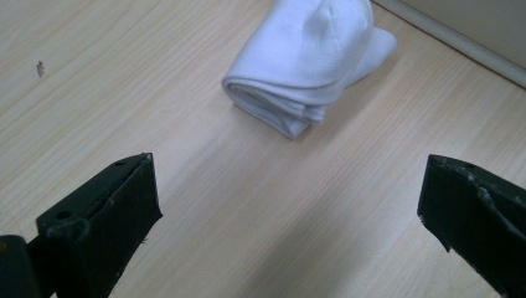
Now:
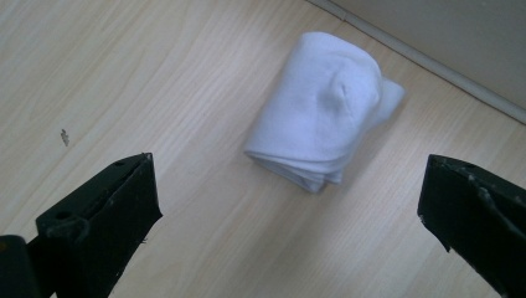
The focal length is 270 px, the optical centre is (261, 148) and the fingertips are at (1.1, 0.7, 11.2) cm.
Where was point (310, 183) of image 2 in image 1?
[290, 122]
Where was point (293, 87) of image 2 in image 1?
[280, 13]
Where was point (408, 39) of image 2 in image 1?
out of view
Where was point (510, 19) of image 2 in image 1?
out of view
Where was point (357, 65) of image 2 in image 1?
out of view
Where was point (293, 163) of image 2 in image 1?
[271, 88]
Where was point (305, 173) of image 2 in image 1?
[284, 102]
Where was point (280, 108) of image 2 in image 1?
[266, 33]
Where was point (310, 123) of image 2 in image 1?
[294, 49]
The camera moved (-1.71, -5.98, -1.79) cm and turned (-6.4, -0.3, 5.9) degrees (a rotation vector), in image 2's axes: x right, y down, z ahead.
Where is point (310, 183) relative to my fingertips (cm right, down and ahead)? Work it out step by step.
Match in image 1: (290, 122)
Lens distortion: small
With the camera's turn undone = (290, 122) rotated by (6.4, 0.3, -5.9) degrees = (288, 88)
Shift in y = 88 − 183 = -95 px
Pixels from centre = 88 − 148 = -60 px
Depth = (focal length × move down − pixels from centre × move ahead) / shift = (270 × (-5.98) − (-60) × (-1.79)) / (-95) = (-1614.6 − 107.4) / (-95) = -1722 / (-95) = 18.1 cm
Right of the camera = (x − centre x) × depth / focal length = (310 − 261) × 18.1 / 270 = 3.3 cm
Down from the camera = (y − centre y) × depth / focal length = (183 − 148) × 18.1 / 270 = 2.3 cm
From the fingertips = (right, down, depth) − fingertips = (3.3, 2.3, 18.1) − (1.1, 0.7, 11.2) = (2.2, 1.6, 6.9) cm
Is that point where the fingertips would close? no
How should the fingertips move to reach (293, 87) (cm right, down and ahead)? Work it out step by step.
Match in image 1: (280, 13)
Lens distortion: small
With the camera's turn undone = (280, 13) rotated by (6.4, 0.3, -5.9) degrees = (266, -29)
Shift in y = -29 − 87 = -116 px
Pixels from centre = -29 − 148 = -177 px
Depth = (focal length × move down − pixels from centre × move ahead) / shift = (270 × (-5.98) − (-177) × (-1.79)) / (-116) = (-1614.6 − 316.83) / (-116) = -1931.43 / (-116) = 16.7 cm
Right of the camera = (x − centre x) × depth / focal length = (293 − 261) × 16.7 / 270 = 2.0 cm
Down from the camera = (y − centre y) × depth / focal length = (87 − 148) × 16.7 / 270 = -3.8 cm
From the fingertips = (right, down, depth) − fingertips = (2.0, -3.8, 16.7) − (1.1, 0.7, 11.2) = (0.9, -4.5, 5.5) cm
Is that point where the fingertips would close? no
